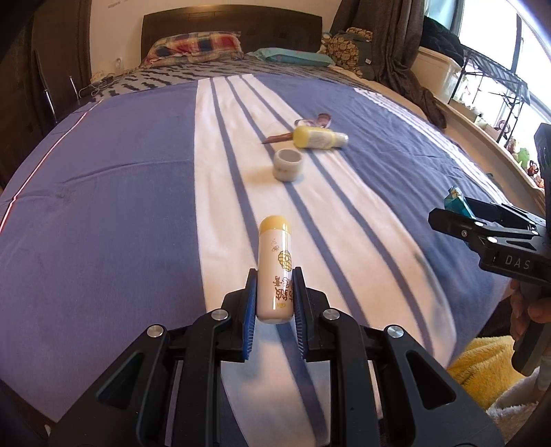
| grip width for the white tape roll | 3.2 cm |
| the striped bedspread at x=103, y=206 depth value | 17.7 cm |
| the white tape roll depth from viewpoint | 21.8 cm |
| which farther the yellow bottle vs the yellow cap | The yellow bottle |
